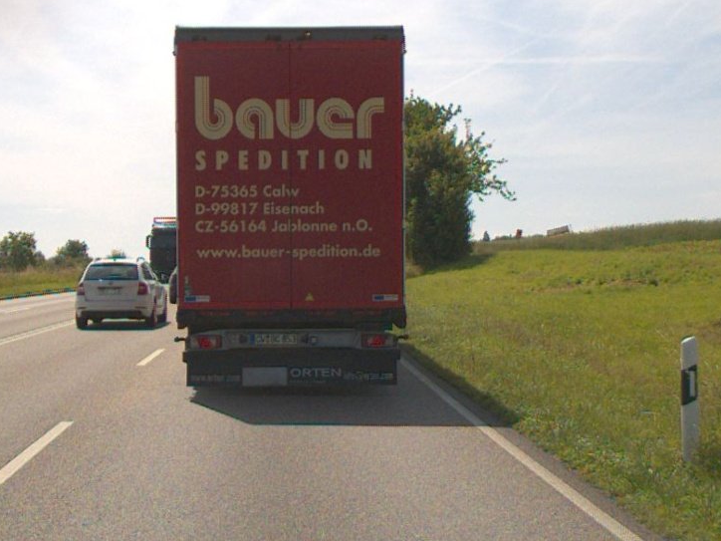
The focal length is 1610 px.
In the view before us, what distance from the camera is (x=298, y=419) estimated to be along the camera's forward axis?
1519cm

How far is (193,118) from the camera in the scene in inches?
683

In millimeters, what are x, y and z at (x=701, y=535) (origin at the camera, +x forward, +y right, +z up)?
(8981, 1868, -1385)

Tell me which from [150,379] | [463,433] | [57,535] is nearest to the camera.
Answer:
[57,535]

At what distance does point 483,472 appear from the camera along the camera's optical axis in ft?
38.0

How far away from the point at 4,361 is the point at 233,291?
7.64m

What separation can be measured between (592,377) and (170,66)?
6.37m

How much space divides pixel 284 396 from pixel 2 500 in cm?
788

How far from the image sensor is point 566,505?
33.4ft

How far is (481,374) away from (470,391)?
161 cm

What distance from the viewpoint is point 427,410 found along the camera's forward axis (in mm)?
16212

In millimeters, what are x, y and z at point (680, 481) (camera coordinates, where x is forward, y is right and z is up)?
(10365, 2024, -1278)

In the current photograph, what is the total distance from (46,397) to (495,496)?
8.39 metres

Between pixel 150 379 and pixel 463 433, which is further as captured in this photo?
pixel 150 379

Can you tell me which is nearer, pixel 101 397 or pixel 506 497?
pixel 506 497

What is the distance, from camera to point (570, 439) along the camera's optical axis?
1312 cm

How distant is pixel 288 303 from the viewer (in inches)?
687

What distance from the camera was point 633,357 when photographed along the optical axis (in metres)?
23.7

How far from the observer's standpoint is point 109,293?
33.4m

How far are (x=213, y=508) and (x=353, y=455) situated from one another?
111 inches

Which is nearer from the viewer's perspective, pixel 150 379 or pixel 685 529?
pixel 685 529

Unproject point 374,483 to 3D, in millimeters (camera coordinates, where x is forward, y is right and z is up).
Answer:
(10970, 94, -1379)

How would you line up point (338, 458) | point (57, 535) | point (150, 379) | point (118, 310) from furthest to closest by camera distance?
point (118, 310) > point (150, 379) > point (338, 458) > point (57, 535)
